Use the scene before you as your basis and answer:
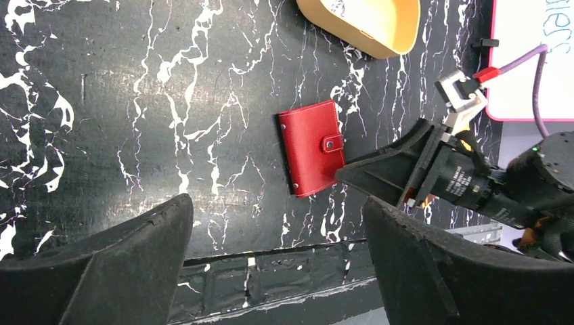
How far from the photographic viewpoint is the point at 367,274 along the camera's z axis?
0.464 m

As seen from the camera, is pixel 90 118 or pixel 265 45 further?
pixel 265 45

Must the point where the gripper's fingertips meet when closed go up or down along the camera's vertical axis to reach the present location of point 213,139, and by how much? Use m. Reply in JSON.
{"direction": "up", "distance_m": 0.045}

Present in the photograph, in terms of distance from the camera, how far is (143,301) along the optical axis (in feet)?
0.318

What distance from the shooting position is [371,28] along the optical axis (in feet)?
1.331

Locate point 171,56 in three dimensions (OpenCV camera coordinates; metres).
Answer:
(-0.105, -0.103, 0.277)

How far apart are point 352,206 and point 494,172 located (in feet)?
0.596

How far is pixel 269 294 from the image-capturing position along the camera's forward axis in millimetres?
365

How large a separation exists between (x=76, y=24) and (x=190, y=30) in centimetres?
9.4

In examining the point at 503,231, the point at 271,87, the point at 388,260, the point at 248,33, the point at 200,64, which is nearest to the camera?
the point at 388,260

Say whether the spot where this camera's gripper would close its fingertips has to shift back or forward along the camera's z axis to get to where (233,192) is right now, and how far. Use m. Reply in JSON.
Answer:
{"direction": "forward", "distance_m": 0.175}

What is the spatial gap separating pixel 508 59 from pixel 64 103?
704 millimetres

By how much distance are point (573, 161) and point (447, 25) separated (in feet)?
1.247

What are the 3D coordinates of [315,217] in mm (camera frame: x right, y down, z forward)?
(46, 69, 393)

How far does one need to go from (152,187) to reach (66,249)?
0.207 m

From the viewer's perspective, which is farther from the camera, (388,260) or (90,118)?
(90,118)

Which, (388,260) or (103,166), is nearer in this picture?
(388,260)

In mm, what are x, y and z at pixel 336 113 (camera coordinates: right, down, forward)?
(74, -70, 395)

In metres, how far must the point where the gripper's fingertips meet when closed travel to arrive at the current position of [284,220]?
0.222

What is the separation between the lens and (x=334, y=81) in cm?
38.9

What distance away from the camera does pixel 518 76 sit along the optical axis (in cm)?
54.8

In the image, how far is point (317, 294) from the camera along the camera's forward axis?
405 millimetres

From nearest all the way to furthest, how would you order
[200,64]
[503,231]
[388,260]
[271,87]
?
[388,260], [200,64], [271,87], [503,231]

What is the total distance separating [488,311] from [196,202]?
0.276m

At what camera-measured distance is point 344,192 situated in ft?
1.371

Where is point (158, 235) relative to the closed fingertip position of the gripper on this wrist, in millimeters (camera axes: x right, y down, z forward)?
(-43, 8, -41)

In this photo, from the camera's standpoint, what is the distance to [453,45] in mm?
536
